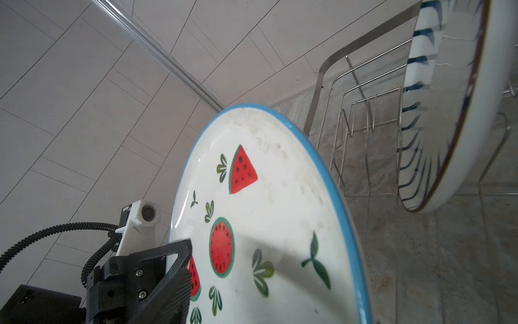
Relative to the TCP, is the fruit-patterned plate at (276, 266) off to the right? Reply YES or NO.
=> YES
